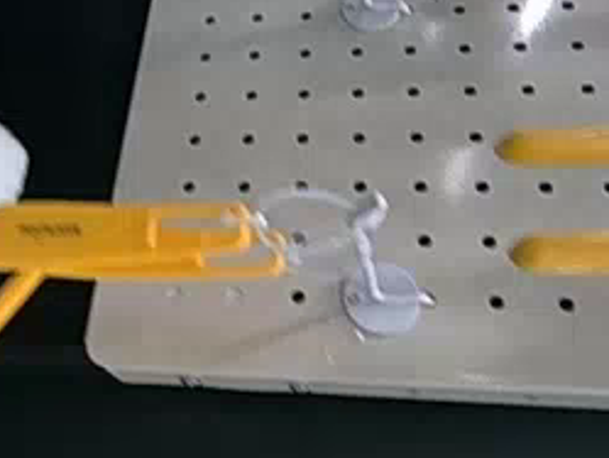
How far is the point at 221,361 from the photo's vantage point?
9.21 inches

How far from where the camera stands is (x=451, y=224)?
0.264m

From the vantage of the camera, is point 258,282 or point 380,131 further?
point 380,131

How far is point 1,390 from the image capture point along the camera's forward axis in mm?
249

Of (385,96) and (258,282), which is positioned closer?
(258,282)

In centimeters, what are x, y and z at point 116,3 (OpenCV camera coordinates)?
(-13.0, -15.5, 35.5)

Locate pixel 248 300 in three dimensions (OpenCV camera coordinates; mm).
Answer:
(-27, 33, 246)

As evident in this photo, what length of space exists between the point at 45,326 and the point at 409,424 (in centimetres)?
18.7

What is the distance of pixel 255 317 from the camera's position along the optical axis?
9.56 inches

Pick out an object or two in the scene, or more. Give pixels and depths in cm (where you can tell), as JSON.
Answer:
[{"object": "clear ring", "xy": [311, 216]}, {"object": "white hook", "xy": [377, 295], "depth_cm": 23.6}]

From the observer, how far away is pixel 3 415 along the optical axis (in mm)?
244

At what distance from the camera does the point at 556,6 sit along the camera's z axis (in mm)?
321

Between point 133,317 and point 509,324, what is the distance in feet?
0.556

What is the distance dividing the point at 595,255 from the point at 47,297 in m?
0.245

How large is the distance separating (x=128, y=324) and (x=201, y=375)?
0.042 m

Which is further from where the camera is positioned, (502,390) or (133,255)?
(502,390)

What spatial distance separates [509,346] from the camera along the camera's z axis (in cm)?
23.9

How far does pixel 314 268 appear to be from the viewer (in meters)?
0.253
